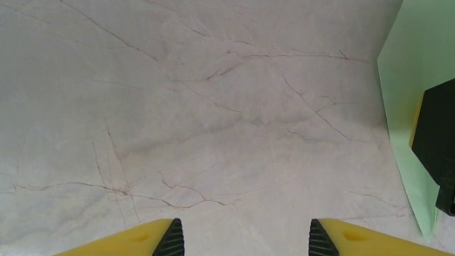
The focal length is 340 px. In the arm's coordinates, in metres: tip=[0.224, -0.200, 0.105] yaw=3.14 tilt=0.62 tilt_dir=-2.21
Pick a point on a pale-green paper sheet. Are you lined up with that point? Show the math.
Pale-green paper sheet: at (441, 40)
Going straight down, the gripper lands at: (175, 182)
Offset right in the picture ≈ 0.187 m
Offset up in the picture ≈ 0.086 m
Picture right, in the arm's axes = (cos(yaw), sin(yaw)) = (cos(3.14), sin(3.14)) = (-1.000, 0.002)
Picture up, in the arm's axes = (-sin(yaw), cos(yaw)) = (-0.002, -1.000)
Move = offset right × picture right + offset up × picture up = 0.187 × (-1.000, 0.002) + 0.086 × (-0.002, -1.000) = (-0.187, -0.086) m
Goal = tip + move = (0.224, -0.200) + (-0.187, -0.086) = (0.037, -0.286) m
Distance to move = √((-0.187)² + (-0.086)²) = 0.206 m
Lined up (within 0.02 m)? 0.206 ≥ 0.02, so no
